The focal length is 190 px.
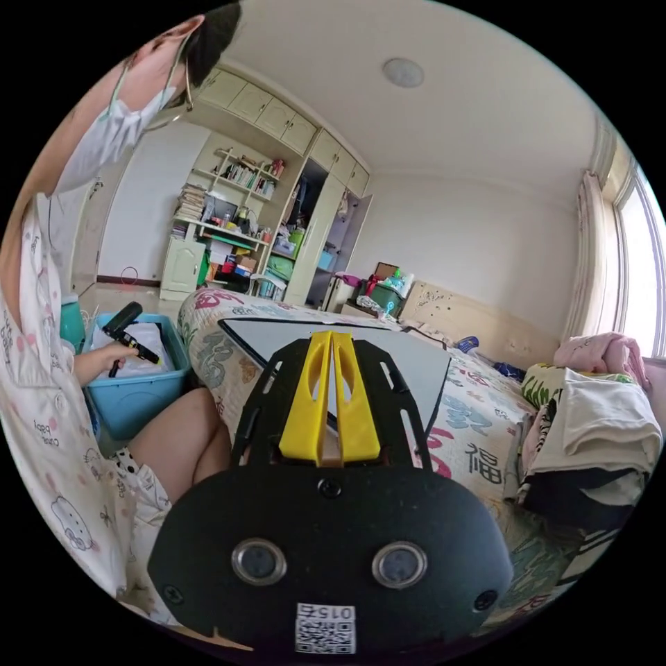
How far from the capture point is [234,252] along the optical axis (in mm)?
2921

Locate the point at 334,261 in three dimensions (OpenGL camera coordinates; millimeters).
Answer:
(56, 1617, -4094)

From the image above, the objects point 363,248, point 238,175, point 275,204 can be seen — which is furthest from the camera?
point 363,248

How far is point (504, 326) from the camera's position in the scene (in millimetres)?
2276

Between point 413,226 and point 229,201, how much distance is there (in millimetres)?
3305

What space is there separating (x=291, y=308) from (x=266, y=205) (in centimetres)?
310.9

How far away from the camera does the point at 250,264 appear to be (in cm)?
294.8

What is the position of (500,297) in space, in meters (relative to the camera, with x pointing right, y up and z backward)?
(2.629, 0.591, -2.338)

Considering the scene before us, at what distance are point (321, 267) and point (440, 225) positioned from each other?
2491 millimetres

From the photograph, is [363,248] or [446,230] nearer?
[446,230]

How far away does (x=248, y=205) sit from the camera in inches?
111.86

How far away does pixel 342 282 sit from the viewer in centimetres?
334.9

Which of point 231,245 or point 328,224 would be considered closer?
point 231,245

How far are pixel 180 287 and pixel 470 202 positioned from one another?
496.8 cm

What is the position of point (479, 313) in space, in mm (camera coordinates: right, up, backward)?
(2292, 352, -2513)

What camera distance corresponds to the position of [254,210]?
2.983m

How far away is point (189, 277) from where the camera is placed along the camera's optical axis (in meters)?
2.231

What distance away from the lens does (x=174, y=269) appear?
79.90 inches

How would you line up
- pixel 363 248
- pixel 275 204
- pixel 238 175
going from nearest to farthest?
1. pixel 238 175
2. pixel 275 204
3. pixel 363 248

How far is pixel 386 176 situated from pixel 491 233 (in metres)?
2.606

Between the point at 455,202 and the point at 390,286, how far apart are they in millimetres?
2169

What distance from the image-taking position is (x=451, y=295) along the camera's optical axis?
2.777m

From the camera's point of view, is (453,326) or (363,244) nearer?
(453,326)
